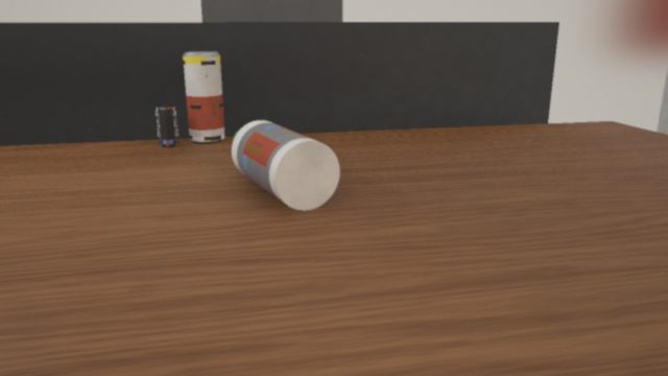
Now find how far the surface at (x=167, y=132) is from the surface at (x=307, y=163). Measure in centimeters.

35.2 centimetres

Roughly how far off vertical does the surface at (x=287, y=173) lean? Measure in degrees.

0 deg

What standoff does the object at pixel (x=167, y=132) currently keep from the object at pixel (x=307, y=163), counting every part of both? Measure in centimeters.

16.5 centimetres

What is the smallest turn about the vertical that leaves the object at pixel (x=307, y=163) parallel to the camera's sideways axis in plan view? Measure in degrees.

62 deg

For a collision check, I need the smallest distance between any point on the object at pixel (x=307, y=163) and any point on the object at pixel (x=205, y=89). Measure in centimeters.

15.6 centimetres

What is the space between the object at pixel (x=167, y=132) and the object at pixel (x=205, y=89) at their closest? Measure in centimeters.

2.3 centimetres

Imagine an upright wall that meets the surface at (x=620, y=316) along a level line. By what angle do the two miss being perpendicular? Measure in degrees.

0 deg

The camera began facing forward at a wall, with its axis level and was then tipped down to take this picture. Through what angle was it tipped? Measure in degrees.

17 deg

